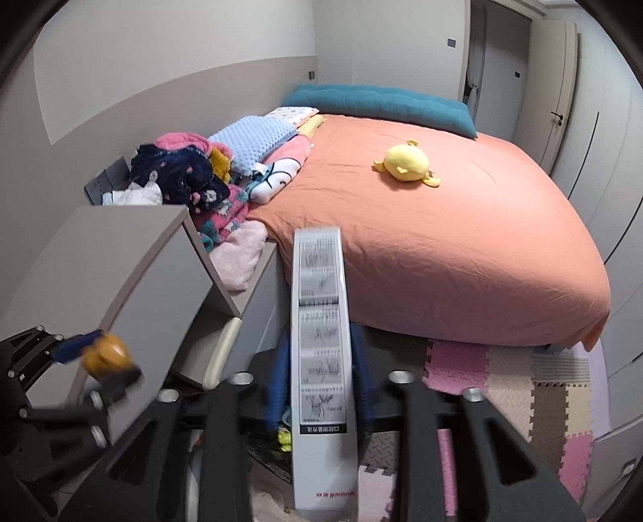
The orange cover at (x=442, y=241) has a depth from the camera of 66.5 centimetres.
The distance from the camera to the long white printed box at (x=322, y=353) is 9.6 centimetres.
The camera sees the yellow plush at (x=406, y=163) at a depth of 80.7 centimetres.
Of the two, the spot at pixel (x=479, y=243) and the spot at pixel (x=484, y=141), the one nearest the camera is the spot at pixel (x=479, y=243).
